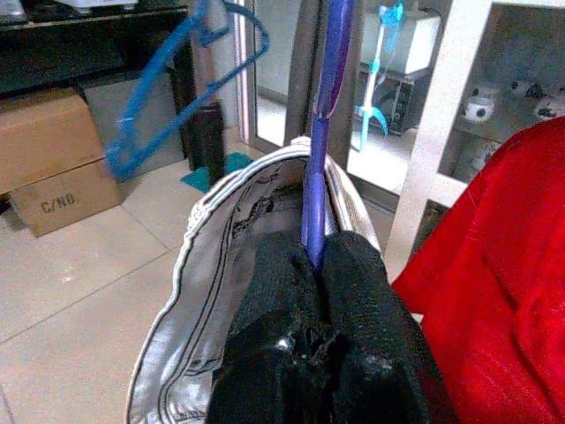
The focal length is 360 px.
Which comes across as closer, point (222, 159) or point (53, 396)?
point (222, 159)

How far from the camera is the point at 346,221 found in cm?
9.8

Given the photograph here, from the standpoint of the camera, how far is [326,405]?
0.198 feet

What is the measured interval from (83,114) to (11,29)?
28.3cm

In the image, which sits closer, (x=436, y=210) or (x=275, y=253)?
(x=275, y=253)

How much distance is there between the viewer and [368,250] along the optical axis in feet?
0.272

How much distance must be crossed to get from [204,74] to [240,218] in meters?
0.244

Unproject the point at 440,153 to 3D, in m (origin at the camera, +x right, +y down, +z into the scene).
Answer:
(0.305, -0.116, 0.705)

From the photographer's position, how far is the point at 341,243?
8.5 centimetres

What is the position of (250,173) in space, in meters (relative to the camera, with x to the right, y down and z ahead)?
(-0.011, -0.012, 0.117)

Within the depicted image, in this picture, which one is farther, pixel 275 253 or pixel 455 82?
pixel 455 82

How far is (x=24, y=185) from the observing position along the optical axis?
45.56 inches

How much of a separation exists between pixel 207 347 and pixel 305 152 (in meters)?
0.133

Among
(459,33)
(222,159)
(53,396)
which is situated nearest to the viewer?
(222,159)

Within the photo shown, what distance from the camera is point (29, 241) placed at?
1230 mm

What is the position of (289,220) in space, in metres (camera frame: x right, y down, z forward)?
(0.002, 0.004, 0.157)

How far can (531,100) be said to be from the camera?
635 mm

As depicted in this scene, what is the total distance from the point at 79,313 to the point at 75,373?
178mm

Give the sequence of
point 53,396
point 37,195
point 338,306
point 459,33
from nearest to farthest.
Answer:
1. point 338,306
2. point 459,33
3. point 53,396
4. point 37,195

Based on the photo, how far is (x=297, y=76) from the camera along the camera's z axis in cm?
113.8

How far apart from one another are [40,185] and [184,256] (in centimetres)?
131.4

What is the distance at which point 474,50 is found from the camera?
0.580 meters

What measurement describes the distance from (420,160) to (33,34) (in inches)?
43.86
